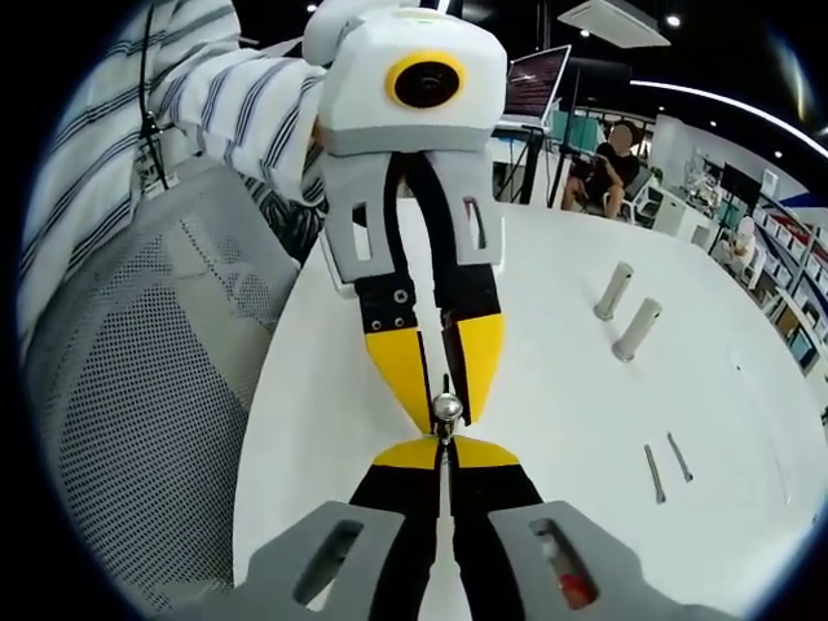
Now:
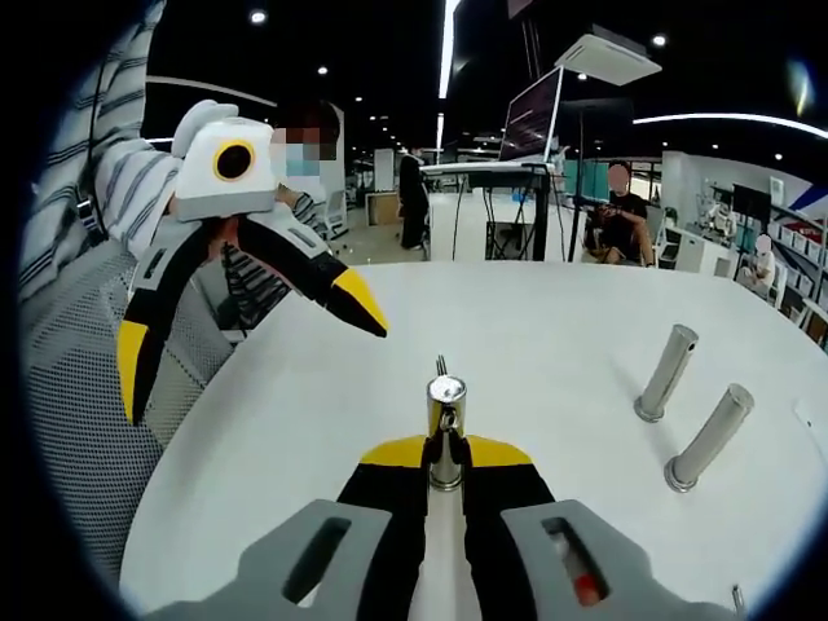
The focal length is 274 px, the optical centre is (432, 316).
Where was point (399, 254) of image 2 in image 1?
hidden
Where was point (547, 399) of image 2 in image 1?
[539, 298]
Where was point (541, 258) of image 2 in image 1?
[527, 201]
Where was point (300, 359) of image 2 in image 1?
hidden
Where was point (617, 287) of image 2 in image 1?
[590, 234]
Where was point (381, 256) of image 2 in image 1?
hidden
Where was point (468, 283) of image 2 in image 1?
hidden
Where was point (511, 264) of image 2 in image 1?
[506, 205]
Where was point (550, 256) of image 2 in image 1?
[535, 200]
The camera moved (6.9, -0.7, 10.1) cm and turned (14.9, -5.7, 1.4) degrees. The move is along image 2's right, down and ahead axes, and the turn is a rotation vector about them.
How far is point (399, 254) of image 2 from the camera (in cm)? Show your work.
In image 1: hidden, so can't triangulate
Estimated depth ≈ 341.8 cm
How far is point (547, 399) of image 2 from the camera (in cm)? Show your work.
In image 1: (539, 298)
Lens distortion: too large to triangulate
Estimated depth ≈ 16.6 cm
